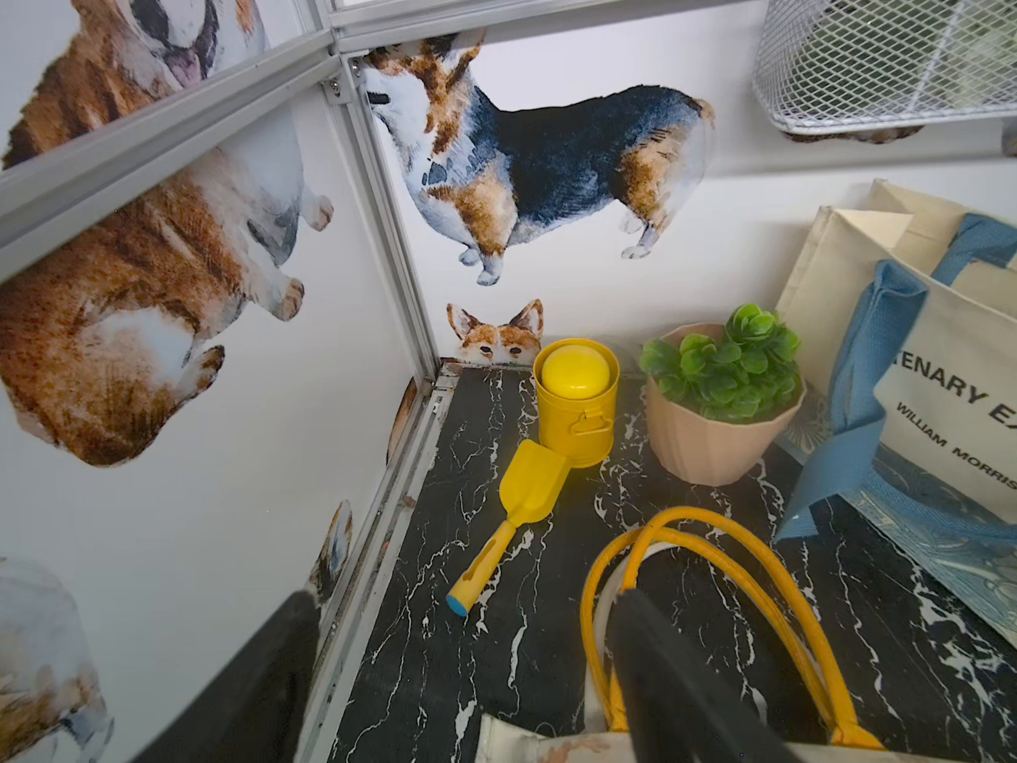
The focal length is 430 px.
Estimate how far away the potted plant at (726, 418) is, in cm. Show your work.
Actual size ≈ 15.2 cm
Opposite edges: (716, 324), (734, 481)
Size in pixels = √((734 - 716)² + (481 - 324)²) = 158 px
Distance = focal length · actual size / size in pixels = 430 · 15.2 / 158 = 41.4 cm
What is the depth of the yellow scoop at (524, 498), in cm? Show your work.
Actual size ≈ 16.1 cm
Opposite edges: (482, 589), (548, 449)
Size in pixels = √((548 - 482)² + (589 - 449)²) = 155 px
Distance = focal length · actual size / size in pixels = 430 · 16.1 / 155 = 44.7 cm
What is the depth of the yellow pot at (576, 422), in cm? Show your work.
Actual size ≈ 8.0 cm
Opposite edges: (538, 403), (615, 403)
Size in pixels = 615 - 538 = 77 px
Distance = focal length · actual size / size in pixels = 430 · 8.0 / 77 = 44.7 cm
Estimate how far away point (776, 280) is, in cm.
47.6
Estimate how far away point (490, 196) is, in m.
0.50
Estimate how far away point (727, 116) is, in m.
0.40
